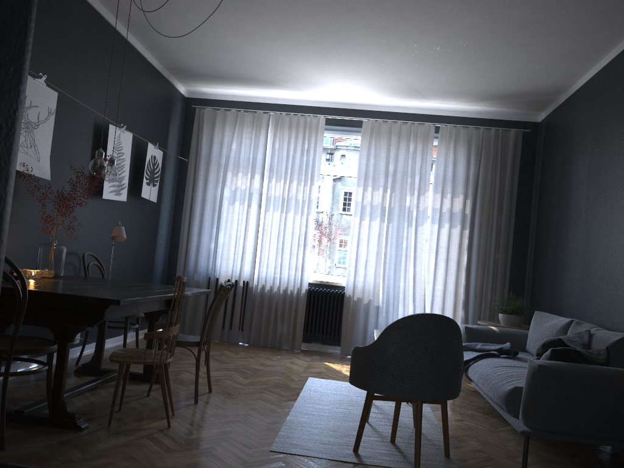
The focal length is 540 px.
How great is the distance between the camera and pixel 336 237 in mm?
6712

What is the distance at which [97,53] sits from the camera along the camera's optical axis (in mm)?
4613

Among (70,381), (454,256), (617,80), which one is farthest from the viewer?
(454,256)

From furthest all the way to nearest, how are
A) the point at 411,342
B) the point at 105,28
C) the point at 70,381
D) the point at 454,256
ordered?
the point at 454,256 > the point at 105,28 > the point at 70,381 > the point at 411,342

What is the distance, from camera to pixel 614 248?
4.10m

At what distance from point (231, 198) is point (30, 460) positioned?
4.33 meters

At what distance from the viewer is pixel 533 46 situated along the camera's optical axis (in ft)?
14.7

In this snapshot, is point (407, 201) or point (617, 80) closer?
point (617, 80)

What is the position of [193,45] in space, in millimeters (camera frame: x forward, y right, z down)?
(5222, -1146, -1906)

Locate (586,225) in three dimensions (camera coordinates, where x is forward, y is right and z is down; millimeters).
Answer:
(4671, 2373, -151)

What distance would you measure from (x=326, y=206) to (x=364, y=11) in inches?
114

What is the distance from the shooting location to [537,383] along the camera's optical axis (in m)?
2.93

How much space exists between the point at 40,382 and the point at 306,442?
1.97m

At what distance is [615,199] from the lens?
4158mm

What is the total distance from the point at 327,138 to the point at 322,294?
1.97 meters

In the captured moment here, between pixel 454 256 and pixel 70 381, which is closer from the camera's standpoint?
pixel 70 381

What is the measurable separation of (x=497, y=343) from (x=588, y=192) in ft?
5.06

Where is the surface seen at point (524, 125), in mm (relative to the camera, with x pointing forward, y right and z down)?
(6351, 2496, -1373)

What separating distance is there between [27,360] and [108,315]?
464 millimetres

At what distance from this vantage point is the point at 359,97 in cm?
628

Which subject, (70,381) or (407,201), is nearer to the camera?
(70,381)

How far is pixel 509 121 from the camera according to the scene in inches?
251

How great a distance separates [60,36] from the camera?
13.4ft
